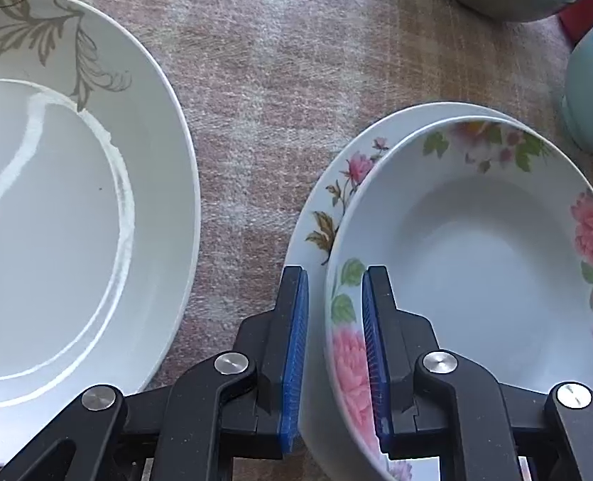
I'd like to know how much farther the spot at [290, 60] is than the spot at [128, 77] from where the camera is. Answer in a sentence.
Subtracting the depth of the spot at [128, 77] from that of the spot at [290, 60] gives 47 mm.
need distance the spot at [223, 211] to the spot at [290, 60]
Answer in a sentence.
A string stretched from the spot at [223, 211] to the spot at [290, 60] would measure 83 mm.
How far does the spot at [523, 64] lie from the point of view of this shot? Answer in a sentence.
In this image, the depth of the spot at [523, 64] is roughly 256 mm.
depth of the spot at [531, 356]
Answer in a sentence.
Along the camera's viewing axis, the spot at [531, 356] is 193 mm out.
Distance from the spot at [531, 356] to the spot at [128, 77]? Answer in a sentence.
The real-world distance between the spot at [128, 77] and the spot at [531, 356] is approximately 225 mm.
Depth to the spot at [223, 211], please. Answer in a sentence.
In camera coordinates, the spot at [223, 211] has a depth of 178 mm.
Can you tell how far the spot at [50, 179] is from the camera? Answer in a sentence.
The estimated depth of the spot at [50, 179] from the camera is 155 mm.
